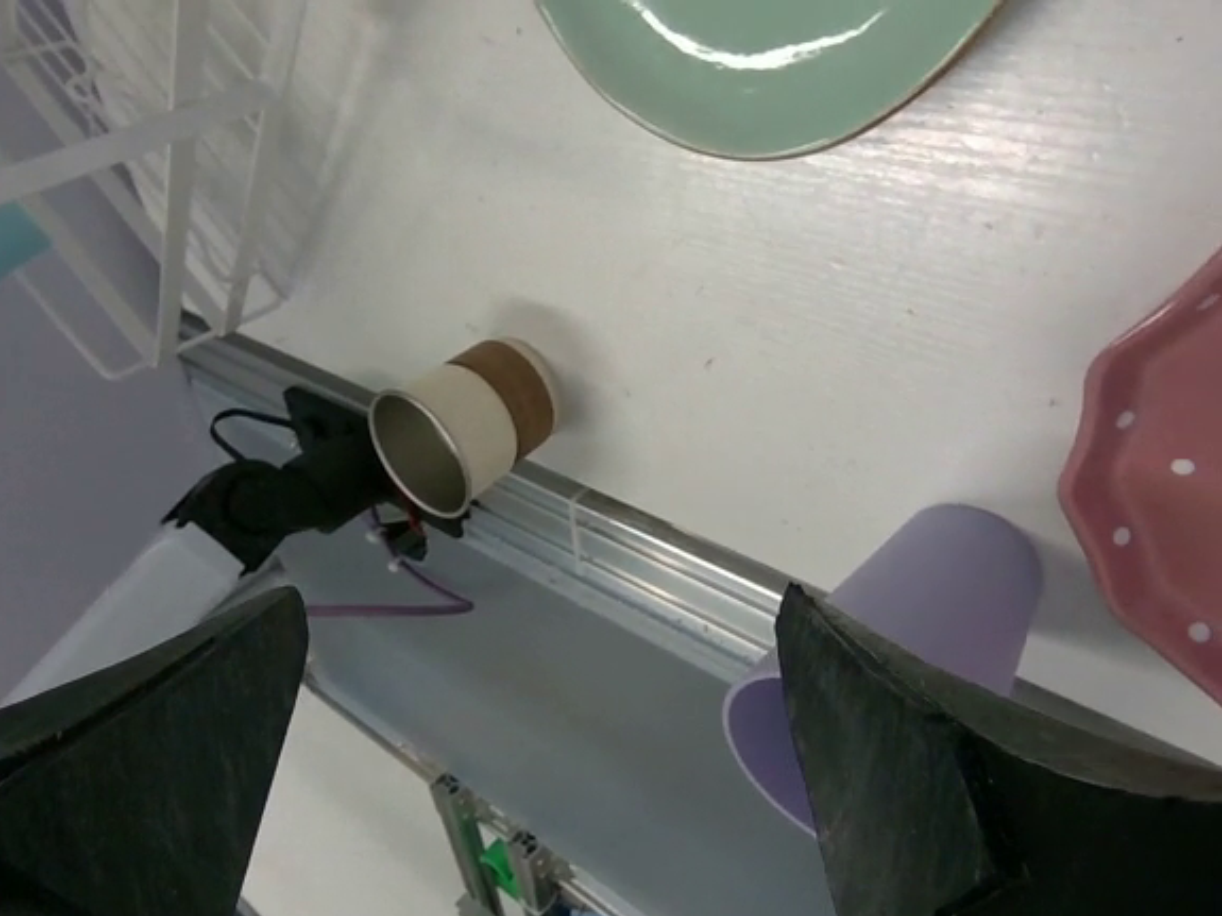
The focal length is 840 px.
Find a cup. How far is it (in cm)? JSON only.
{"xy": [453, 430], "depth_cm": 42.2}
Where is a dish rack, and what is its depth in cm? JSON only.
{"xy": [62, 75], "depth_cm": 62.6}
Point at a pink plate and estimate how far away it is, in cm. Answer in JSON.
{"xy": [1148, 468], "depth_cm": 27.9}
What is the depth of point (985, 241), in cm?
28.4
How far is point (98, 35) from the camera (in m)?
0.595
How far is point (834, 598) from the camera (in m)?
0.315
